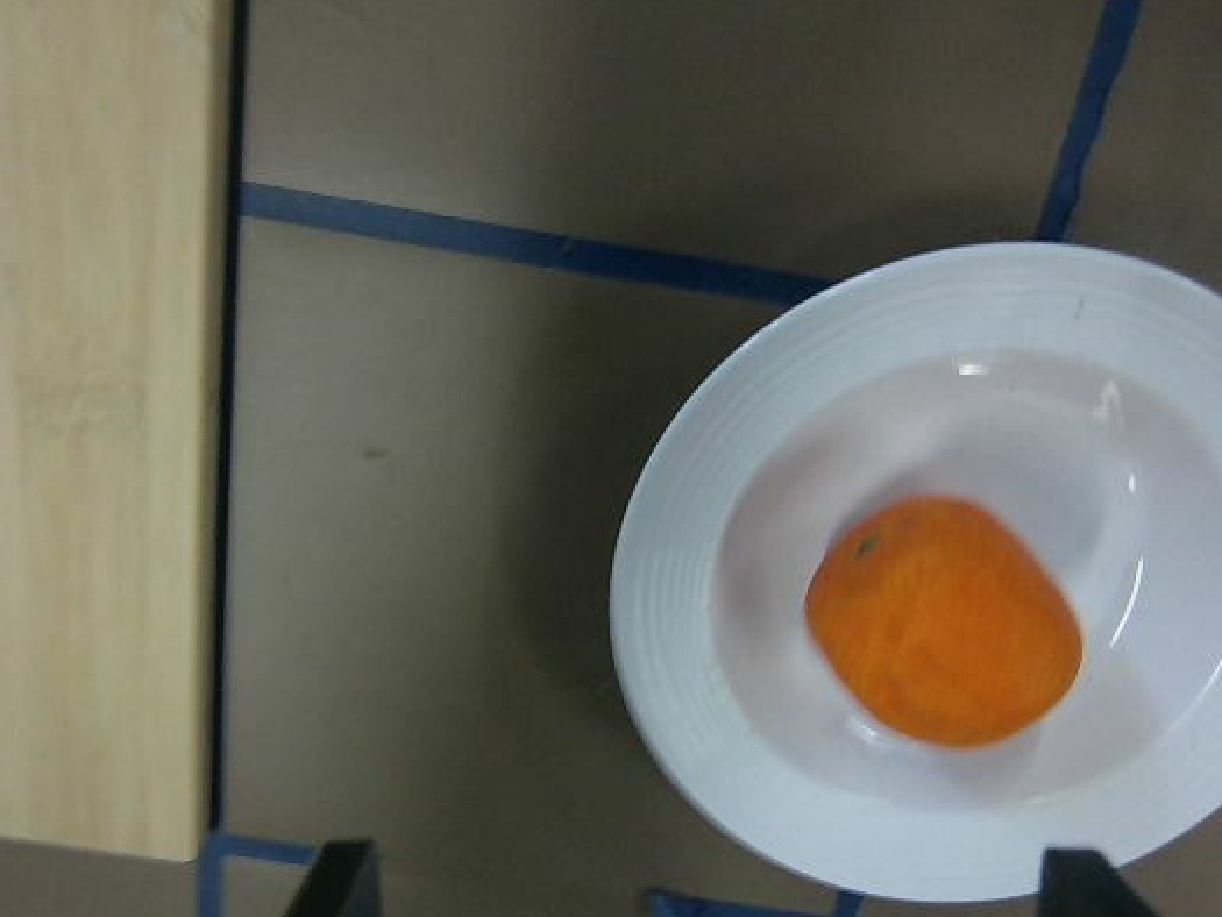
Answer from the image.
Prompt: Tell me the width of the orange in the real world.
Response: Maybe 0.065 meters.

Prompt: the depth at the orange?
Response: About 0.293 meters.

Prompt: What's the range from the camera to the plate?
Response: It's about 0.312 meters away.

